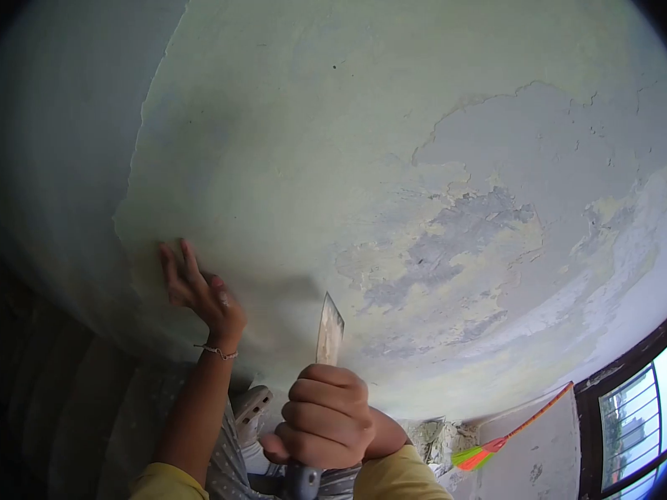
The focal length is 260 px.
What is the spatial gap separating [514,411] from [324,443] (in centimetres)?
119.9

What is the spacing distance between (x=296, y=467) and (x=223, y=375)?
24.6cm

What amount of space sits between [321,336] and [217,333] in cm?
20.6

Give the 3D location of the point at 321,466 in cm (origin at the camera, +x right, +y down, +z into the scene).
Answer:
(-0.7, 14.7, 12.8)

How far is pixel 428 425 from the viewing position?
2.478 feet

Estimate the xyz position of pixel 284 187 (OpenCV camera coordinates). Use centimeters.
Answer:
(-4.2, -5.5, 21.6)

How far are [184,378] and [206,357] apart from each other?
69 millimetres

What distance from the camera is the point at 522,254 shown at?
0.735ft

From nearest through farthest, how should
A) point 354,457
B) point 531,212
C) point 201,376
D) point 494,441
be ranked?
point 354,457 → point 531,212 → point 201,376 → point 494,441

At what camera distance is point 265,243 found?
266 mm

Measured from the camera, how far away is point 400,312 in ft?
1.032

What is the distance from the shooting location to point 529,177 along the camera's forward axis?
16.7cm

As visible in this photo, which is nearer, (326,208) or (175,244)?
(326,208)

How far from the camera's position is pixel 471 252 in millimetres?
235

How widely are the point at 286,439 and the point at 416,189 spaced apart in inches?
8.29

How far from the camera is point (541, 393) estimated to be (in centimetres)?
63.8

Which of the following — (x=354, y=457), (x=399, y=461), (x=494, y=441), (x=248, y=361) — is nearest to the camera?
(x=354, y=457)

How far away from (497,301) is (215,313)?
15.00 inches

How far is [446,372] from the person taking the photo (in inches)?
17.61

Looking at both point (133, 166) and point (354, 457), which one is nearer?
point (354, 457)

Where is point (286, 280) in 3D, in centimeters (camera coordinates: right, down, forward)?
(-5.7, 3.7, 30.5)

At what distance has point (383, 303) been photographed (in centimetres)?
30.6
